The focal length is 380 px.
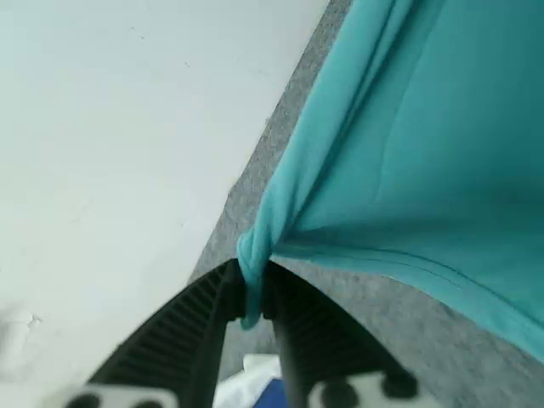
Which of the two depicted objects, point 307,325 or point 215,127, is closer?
point 307,325

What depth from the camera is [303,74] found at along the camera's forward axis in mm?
472

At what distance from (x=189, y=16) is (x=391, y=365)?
414 millimetres

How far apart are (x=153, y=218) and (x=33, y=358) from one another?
0.249m

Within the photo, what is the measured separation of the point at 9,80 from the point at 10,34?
42 millimetres

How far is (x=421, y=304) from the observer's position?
0.302m

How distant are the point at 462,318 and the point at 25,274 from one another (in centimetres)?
47.1

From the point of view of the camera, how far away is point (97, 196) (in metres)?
0.458

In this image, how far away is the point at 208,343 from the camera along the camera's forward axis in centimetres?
9.3

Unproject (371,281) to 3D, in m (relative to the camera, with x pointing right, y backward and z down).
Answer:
(0.089, -0.341, 0.068)

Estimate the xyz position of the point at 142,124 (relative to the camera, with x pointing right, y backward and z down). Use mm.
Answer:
(-147, -441, -92)

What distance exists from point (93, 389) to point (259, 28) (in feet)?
1.449

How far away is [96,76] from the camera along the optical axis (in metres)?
0.394

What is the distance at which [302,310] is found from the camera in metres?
0.106

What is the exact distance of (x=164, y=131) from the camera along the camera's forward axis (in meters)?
0.456

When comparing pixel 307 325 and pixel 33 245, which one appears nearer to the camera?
pixel 307 325

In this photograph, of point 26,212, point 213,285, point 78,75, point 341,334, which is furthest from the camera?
point 26,212

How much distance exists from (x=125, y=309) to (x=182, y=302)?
50.0cm

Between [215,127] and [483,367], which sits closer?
[483,367]

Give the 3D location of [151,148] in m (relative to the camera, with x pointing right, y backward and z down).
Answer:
(-0.142, -0.459, -0.068)

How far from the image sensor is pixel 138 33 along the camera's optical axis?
0.391 meters

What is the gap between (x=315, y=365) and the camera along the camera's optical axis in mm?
85

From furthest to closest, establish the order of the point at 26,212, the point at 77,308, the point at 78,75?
the point at 77,308 > the point at 26,212 > the point at 78,75
